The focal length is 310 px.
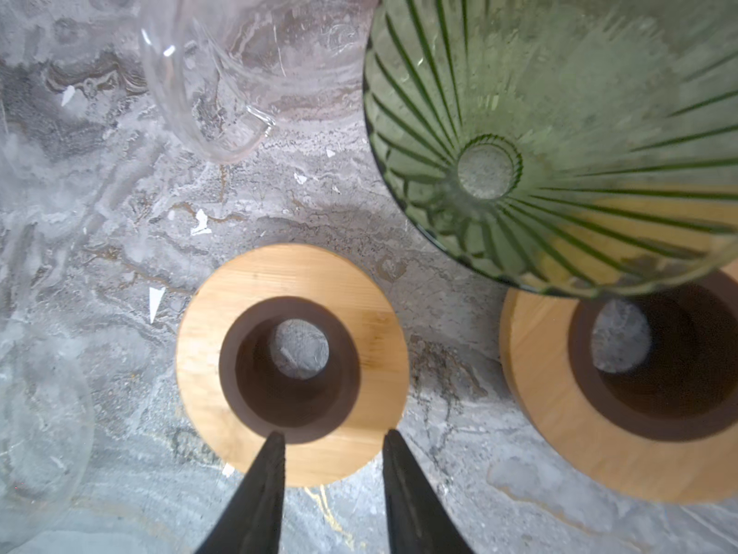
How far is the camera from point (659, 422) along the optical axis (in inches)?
4.77

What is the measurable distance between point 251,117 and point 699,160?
0.556 feet

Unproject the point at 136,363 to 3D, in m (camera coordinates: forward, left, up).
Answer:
(0.163, 0.132, -0.046)

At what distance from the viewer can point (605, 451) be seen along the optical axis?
123mm

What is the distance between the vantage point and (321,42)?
0.512ft

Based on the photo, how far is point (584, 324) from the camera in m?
0.123

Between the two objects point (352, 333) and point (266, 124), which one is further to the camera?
point (266, 124)

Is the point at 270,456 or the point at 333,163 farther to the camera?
the point at 333,163

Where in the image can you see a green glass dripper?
[583,143]

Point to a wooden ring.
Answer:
(208, 345)

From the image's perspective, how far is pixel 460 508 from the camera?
15.1cm

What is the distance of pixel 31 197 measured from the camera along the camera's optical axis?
0.551 feet

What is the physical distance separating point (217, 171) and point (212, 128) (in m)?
0.023

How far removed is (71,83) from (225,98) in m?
0.104

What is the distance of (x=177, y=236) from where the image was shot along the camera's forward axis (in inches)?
6.35

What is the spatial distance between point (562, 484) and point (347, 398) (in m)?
0.103

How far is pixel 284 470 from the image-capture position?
0.267ft

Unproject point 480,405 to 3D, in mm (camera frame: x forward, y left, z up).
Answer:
(151, -50, -56)
